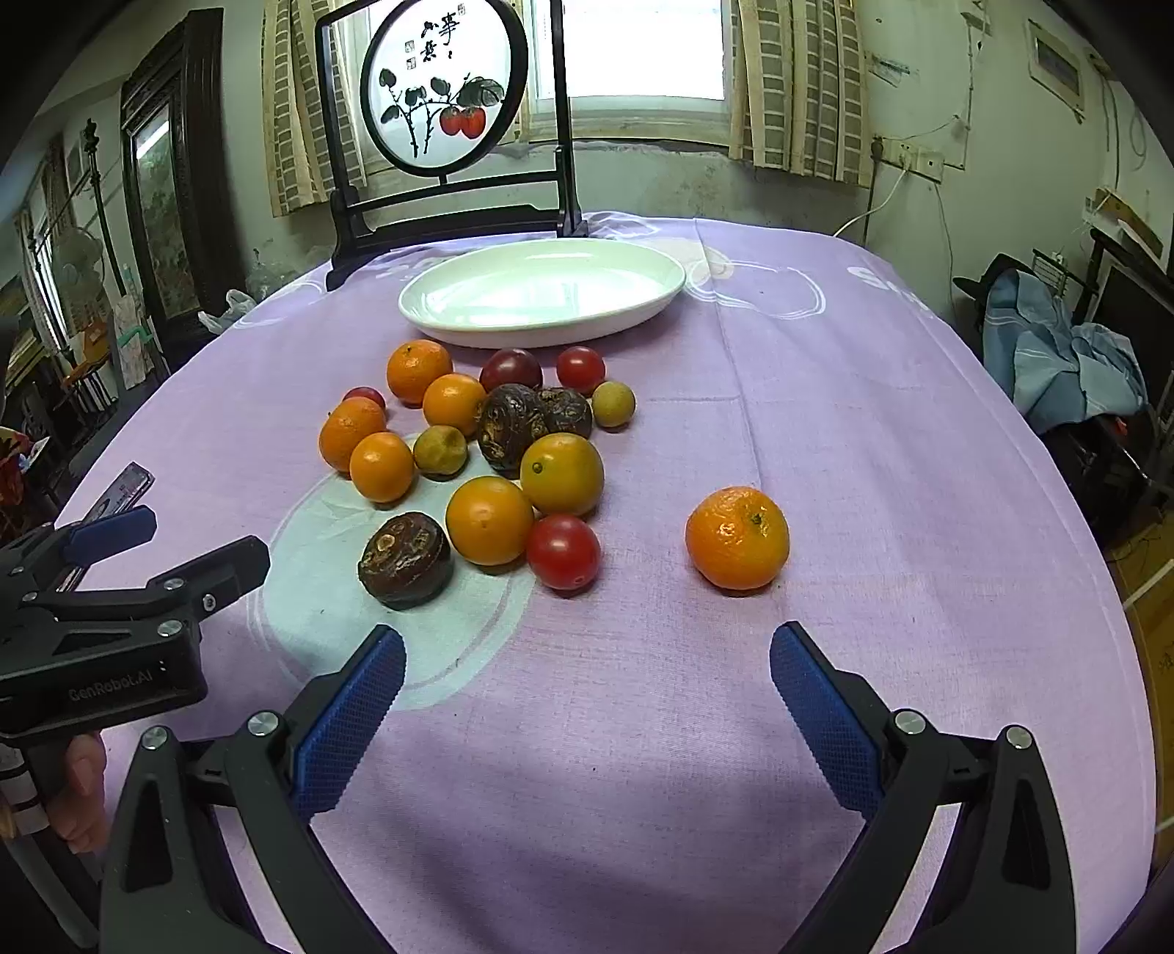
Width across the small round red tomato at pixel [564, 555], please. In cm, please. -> The small round red tomato at pixel [564, 555]: about 2.9cm.
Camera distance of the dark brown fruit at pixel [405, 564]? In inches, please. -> Approximately 6.7in.
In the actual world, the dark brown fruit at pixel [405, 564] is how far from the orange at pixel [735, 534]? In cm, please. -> My estimate is 13.1cm.
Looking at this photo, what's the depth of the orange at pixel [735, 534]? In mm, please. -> The orange at pixel [735, 534] sits about 167mm away.
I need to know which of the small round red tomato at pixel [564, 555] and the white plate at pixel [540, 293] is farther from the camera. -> Looks like the white plate.
